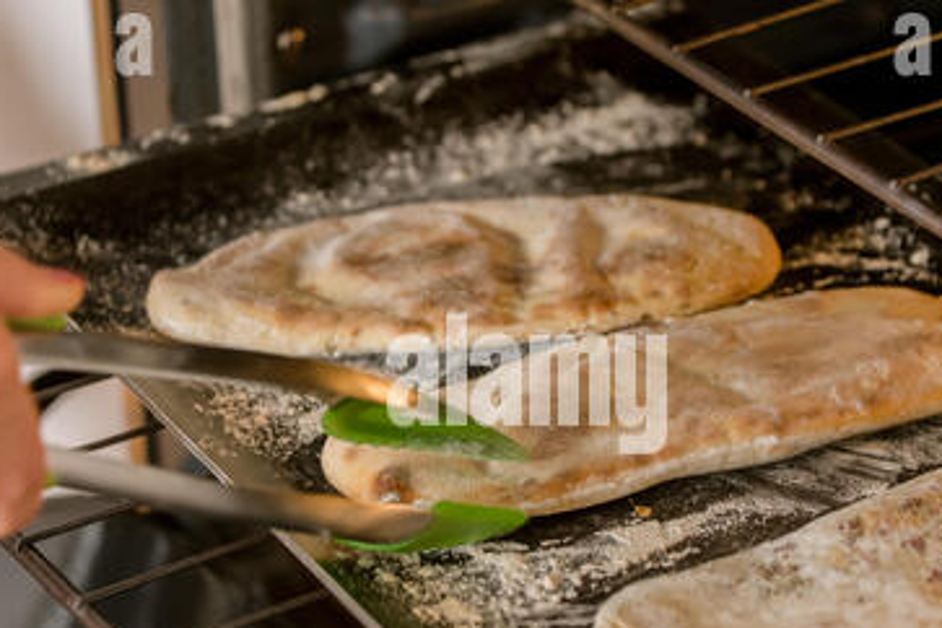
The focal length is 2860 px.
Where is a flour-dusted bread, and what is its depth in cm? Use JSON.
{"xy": [740, 398], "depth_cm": 119.4}
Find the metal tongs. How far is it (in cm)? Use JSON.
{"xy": [263, 502], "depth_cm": 103.1}
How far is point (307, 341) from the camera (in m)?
1.26
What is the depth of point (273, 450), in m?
1.20
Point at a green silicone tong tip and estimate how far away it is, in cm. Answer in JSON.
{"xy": [419, 434], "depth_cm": 112.4}
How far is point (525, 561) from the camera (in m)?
1.14
